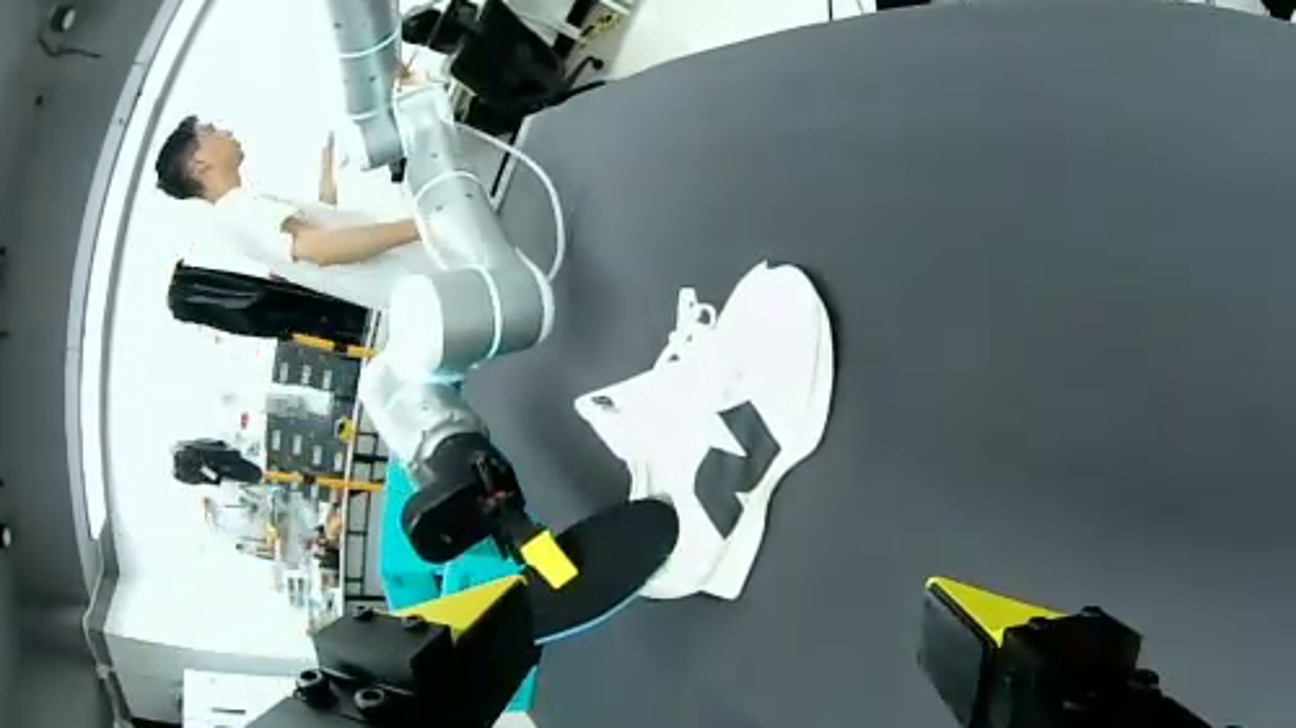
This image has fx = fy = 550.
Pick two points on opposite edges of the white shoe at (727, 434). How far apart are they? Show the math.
Real size: about 20.4 cm
Opposite edges: (679, 298), (763, 532)
Apparent size = sqrt((763 - 679)^2 + (532 - 298)^2) = 249 px
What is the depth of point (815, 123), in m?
0.48
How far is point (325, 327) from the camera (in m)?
2.08
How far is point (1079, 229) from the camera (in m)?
0.30
